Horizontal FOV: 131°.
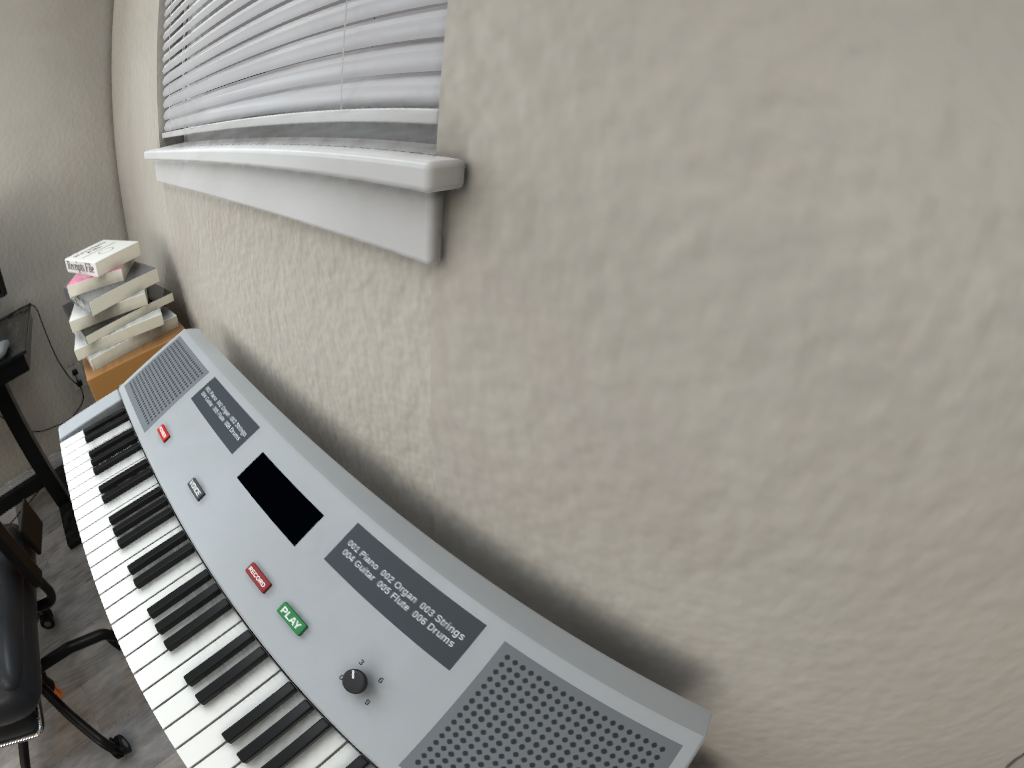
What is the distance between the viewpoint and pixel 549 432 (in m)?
0.319

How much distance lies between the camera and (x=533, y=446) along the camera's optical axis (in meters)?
0.335

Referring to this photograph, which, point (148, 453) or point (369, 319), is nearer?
point (369, 319)

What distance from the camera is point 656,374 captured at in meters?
0.248

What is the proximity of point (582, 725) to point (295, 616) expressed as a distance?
26.3cm

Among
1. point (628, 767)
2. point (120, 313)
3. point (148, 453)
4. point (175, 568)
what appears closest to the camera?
point (628, 767)

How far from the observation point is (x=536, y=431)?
32.6cm

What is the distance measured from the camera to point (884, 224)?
14.0 cm

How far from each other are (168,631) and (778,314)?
1.864 ft

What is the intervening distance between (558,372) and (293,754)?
0.376 meters

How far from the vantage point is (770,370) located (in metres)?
0.204

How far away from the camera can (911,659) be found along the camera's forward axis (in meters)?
0.191

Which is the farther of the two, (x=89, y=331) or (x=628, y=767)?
(x=89, y=331)

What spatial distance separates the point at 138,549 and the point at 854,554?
678 mm

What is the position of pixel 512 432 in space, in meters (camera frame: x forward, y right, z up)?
(0.343, 0.000, -0.037)

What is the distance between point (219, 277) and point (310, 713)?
2.174 feet

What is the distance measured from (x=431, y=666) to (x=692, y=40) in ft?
1.460

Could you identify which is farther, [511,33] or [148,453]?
[148,453]

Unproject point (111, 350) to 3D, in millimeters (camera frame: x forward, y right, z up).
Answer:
(698, -867, 73)

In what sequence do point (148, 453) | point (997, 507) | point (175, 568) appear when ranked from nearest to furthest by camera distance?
point (997, 507) → point (175, 568) → point (148, 453)

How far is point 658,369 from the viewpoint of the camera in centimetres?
24.5

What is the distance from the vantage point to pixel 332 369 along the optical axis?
1.592 feet

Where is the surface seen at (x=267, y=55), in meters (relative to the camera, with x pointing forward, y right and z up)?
(0.361, -0.278, 0.373)
